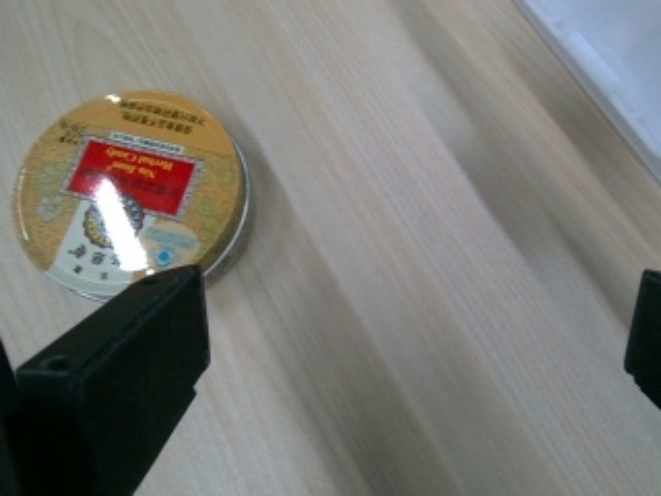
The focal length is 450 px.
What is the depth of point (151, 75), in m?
0.18
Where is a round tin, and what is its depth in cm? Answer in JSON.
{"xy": [133, 187], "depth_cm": 13.9}
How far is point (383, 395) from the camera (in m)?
0.14
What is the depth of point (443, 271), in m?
0.16
